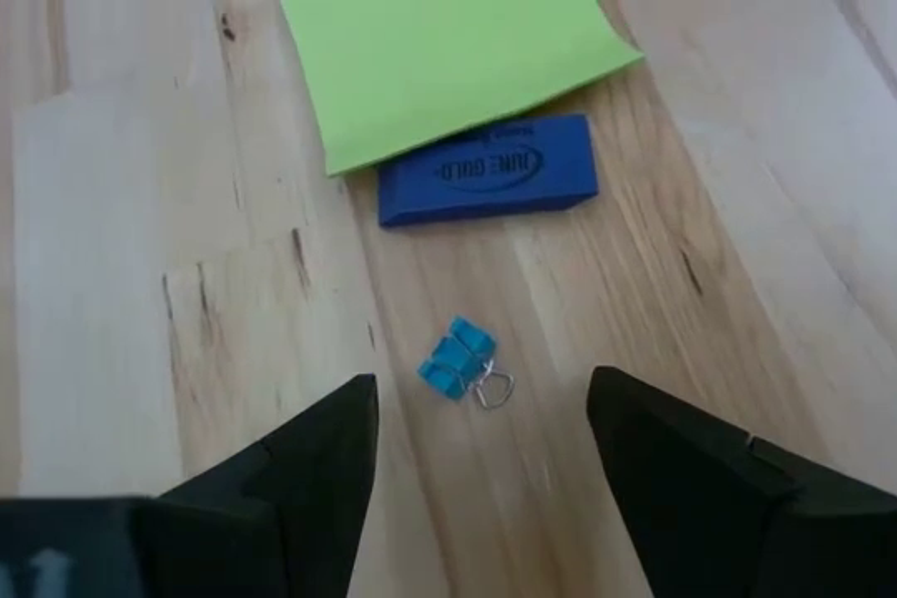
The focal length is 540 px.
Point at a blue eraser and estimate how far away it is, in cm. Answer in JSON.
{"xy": [510, 166], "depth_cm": 10.8}
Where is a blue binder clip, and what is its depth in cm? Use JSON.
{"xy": [455, 371], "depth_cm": 10.3}
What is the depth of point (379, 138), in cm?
11.4
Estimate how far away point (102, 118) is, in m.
0.13
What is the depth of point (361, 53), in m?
0.12
